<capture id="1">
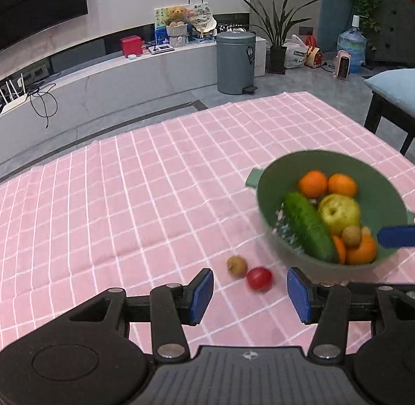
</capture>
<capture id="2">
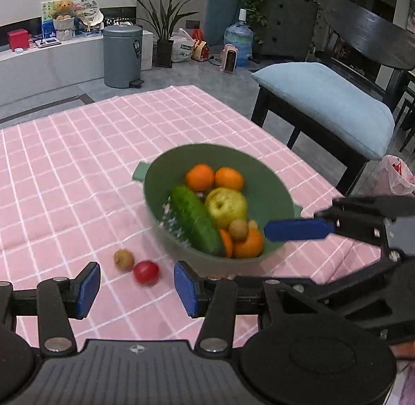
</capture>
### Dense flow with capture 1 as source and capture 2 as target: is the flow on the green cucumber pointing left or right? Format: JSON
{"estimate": "left"}

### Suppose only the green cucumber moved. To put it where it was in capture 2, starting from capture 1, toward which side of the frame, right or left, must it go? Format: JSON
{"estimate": "left"}

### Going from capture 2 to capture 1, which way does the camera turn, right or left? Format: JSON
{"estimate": "left"}

